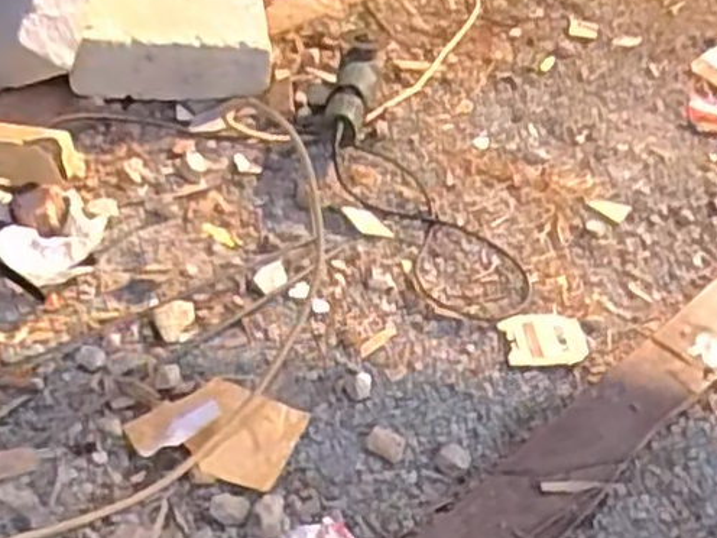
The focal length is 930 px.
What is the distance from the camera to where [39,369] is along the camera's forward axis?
947 mm

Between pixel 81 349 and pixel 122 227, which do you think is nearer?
pixel 81 349

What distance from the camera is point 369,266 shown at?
1.112 m

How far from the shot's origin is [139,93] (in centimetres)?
126.2

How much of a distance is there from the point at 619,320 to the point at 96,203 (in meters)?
0.636

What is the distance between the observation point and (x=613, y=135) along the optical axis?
4.454 ft

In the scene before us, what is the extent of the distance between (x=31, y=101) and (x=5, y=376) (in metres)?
0.428

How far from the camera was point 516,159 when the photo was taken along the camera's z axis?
128.7 cm

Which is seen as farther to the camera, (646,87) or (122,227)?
(646,87)

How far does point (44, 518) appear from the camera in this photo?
0.835 metres

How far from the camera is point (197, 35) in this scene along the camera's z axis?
1.227m

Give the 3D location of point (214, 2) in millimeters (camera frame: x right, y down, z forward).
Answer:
(-197, -365, 1301)

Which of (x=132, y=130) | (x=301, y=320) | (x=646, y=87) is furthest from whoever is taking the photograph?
(x=646, y=87)

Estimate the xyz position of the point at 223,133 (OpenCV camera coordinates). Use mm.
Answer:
(-179, -179, 1249)

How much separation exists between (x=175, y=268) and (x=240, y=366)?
0.174 m

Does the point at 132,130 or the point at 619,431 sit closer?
the point at 619,431

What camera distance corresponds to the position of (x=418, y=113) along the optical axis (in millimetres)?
1340

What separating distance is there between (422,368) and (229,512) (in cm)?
27.4

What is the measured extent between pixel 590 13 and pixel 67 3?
87.5 cm

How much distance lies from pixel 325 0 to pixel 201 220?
52.7 cm

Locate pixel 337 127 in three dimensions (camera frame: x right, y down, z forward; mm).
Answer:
(-27, -182, 1217)

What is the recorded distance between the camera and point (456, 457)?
0.926 meters

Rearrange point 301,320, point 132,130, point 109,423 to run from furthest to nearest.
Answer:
point 132,130
point 301,320
point 109,423
